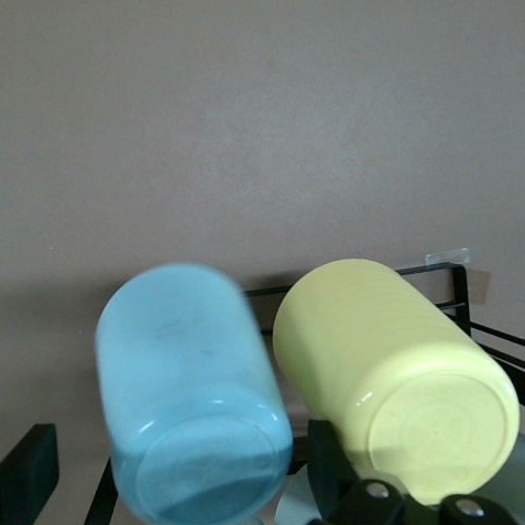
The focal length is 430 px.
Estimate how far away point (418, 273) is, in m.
0.295
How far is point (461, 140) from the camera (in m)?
0.285
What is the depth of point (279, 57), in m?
0.272
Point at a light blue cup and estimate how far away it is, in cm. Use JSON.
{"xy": [197, 420], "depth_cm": 13.4}
